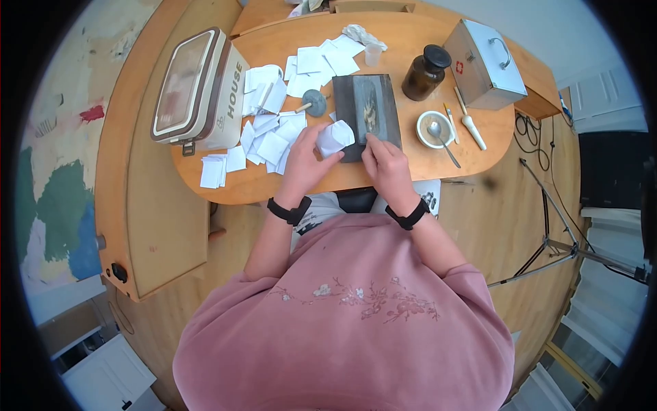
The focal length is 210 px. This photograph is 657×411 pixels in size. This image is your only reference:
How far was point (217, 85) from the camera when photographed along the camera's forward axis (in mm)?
346

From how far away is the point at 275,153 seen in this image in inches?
18.91

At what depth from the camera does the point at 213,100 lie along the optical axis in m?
0.342

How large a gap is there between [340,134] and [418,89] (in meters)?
0.237

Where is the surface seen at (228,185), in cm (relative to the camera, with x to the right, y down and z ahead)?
(-29.7, -6.9, 51.8)

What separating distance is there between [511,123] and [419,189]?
16.16 inches

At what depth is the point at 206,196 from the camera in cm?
51.9

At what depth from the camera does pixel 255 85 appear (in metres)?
0.442

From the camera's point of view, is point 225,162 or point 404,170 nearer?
point 404,170

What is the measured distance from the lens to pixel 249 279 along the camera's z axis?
0.390 m

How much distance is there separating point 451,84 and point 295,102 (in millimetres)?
446

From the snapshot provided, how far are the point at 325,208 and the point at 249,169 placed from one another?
0.254 m

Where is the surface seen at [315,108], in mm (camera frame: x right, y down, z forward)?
(-51, -240, 451)

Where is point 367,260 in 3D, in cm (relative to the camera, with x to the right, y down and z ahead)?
(5.6, 9.3, 38.0)

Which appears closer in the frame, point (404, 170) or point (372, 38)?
point (404, 170)

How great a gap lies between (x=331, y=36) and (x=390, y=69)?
20.2cm

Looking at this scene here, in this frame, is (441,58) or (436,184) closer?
(441,58)

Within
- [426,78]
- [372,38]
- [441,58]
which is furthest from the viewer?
[372,38]

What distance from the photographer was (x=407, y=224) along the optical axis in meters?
0.397

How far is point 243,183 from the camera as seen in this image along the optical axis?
51.4 cm

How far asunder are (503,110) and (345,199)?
627mm

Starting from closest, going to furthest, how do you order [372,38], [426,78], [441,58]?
[441,58] → [426,78] → [372,38]

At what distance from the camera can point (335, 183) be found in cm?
53.1
